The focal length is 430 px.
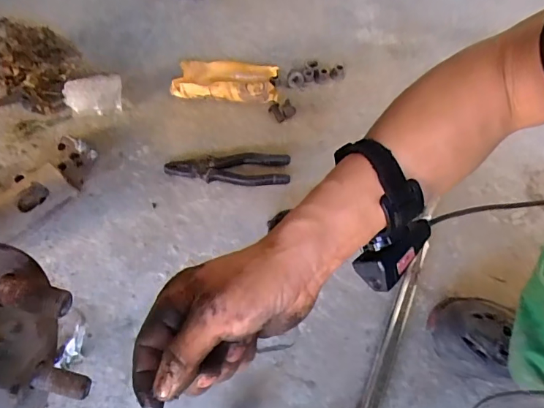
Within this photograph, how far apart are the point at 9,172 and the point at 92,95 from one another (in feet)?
0.59

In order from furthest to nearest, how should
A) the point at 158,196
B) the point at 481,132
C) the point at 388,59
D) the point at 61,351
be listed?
the point at 388,59 → the point at 158,196 → the point at 61,351 → the point at 481,132

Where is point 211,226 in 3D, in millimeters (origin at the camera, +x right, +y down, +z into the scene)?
(-89, 33, 630)

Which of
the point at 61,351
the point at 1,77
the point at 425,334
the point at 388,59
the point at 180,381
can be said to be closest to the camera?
the point at 180,381

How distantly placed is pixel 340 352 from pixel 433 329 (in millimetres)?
119

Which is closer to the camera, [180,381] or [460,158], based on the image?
[180,381]

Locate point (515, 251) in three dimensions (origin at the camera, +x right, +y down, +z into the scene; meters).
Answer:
(0.358, 0.070, 0.653)

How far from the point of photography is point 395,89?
0.79 meters

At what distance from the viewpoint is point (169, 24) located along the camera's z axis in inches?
33.49

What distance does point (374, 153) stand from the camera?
32.1cm

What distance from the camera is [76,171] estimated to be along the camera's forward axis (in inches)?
25.12

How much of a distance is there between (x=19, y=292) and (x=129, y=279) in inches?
15.50

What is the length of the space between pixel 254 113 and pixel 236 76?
3.49 inches

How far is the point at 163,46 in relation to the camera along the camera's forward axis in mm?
843

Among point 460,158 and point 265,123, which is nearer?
point 460,158

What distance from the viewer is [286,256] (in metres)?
0.28

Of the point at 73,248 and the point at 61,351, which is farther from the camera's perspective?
the point at 73,248

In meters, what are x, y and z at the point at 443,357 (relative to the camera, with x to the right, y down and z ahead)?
(0.209, 0.188, 0.535)

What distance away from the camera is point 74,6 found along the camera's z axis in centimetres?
86.7

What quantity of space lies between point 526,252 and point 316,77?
44.9 cm

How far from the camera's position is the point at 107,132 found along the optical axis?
0.70 metres

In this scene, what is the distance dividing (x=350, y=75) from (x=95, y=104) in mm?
470

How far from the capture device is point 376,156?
1.050 ft
